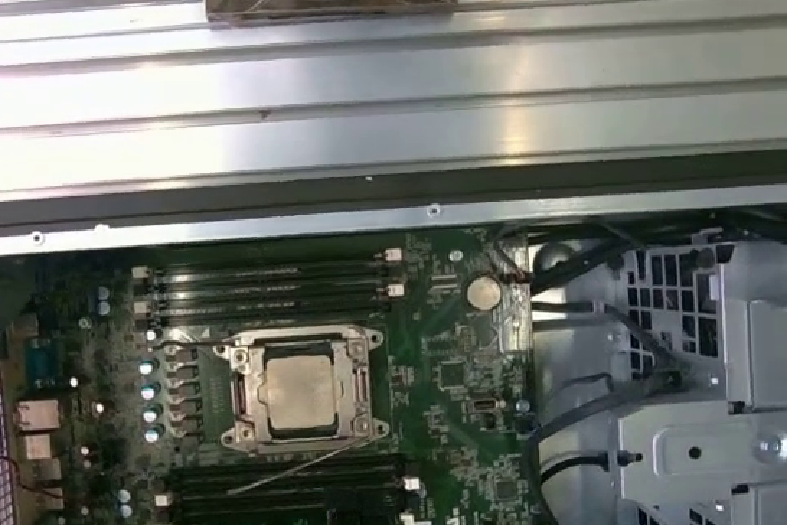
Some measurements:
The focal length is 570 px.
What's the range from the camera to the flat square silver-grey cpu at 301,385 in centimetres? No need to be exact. 34
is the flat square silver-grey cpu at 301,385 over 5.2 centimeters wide No.
